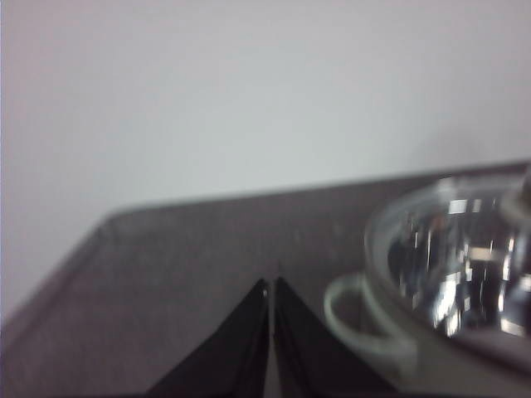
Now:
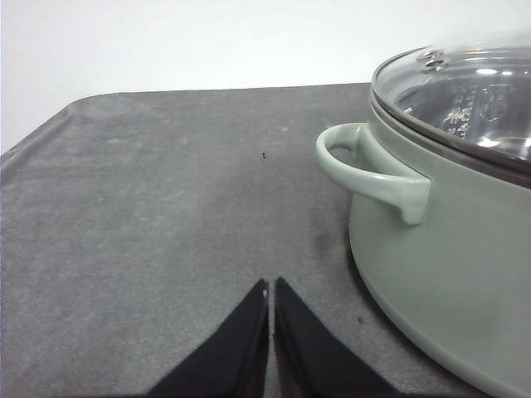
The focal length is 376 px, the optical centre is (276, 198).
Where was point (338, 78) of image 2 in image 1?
[342, 179]
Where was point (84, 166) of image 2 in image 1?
[119, 288]
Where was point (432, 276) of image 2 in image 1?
out of view
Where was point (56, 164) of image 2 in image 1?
[94, 288]
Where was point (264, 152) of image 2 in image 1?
[279, 261]
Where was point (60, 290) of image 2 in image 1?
out of view
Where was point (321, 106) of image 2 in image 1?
[329, 209]
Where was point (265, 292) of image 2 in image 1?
on the gripper
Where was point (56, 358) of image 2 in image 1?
out of view
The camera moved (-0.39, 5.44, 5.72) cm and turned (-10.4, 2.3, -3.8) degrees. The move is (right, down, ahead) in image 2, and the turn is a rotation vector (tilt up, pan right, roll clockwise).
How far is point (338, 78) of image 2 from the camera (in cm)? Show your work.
Match in image 1: (342, 179)
Lens distortion: small
With the camera's turn undone = (342, 179) rotated by (10.4, -2.3, 3.8) degrees = (331, 114)
Shift in y = 114 - 78 = 36 px
Pixels from centre = 114 - 198 = -84 px
Depth = (focal length * move down - pixels from centre * move ahead) / shift = (376 * 5.44 - (-84) * 5.72) / 36 = (2045.44 - (-480.48)) / 36 = 2525.92 / 36 = 70.2 cm
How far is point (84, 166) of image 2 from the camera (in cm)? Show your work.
Match in image 1: (119, 288)
Lens distortion: small
With the camera's turn undone = (119, 288) rotated by (10.4, -2.3, 3.8) degrees = (102, 208)
Shift in y = 208 - 166 = 42 px
Pixels from centre = 208 - 198 = 10 px
Depth = (focal length * move down - pixels from centre * move ahead) / shift = (376 * 5.44 - 10 * 5.72) / 42 = (2045.44 - 57.2) / 42 = 1988.24 / 42 = 47.3 cm
